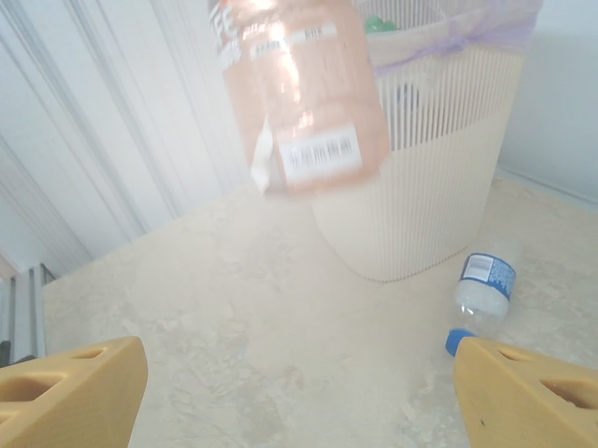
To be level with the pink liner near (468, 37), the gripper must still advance 25.5 centimeters.
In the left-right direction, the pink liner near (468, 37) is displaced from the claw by 13.2 centimeters right.
